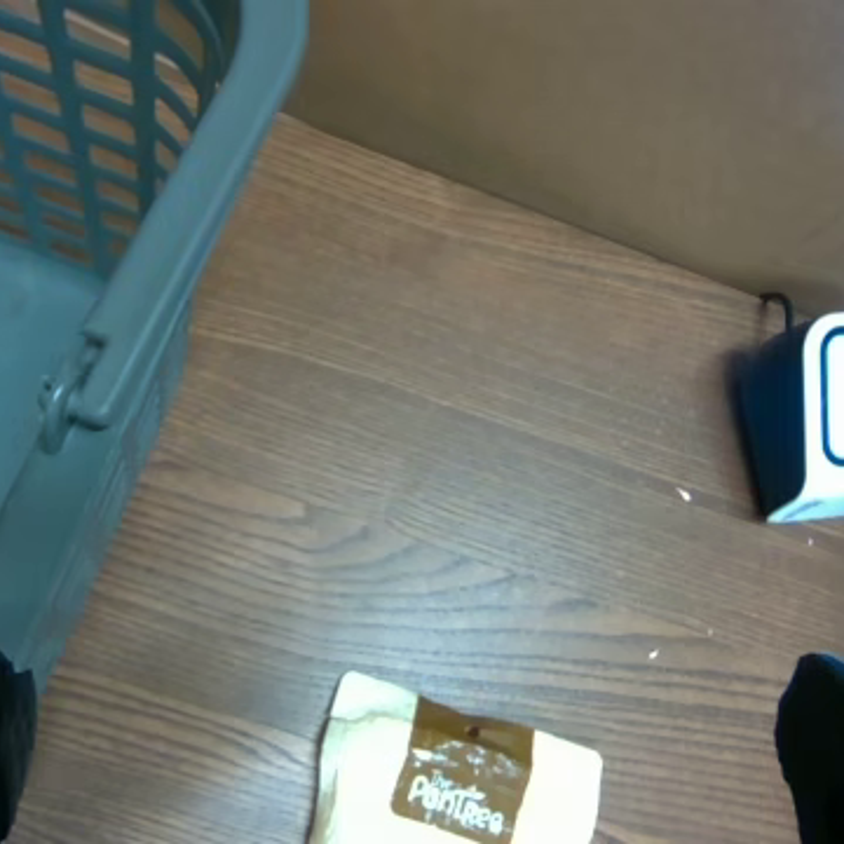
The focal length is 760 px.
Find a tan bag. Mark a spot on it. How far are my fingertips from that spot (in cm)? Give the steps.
Where the fingertips would meet: at (381, 693), depth: about 9.5 cm
Tan bag: at (439, 774), depth: about 40.7 cm
Ahead = object depth - fingertip depth = 40.7 - 9.5 = 31.2 cm
Right of the fingertips: about 2.8 cm
Down from the fingertips: about 15.4 cm
Total distance = sqrt(ahead^2 + right^2 + down^2) = sqrt(31.2^2 + 2.8^2 + 15.4^2) = 34.9 cm
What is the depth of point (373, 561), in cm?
44.9
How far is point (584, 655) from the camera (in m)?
0.458
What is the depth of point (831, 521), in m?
0.521
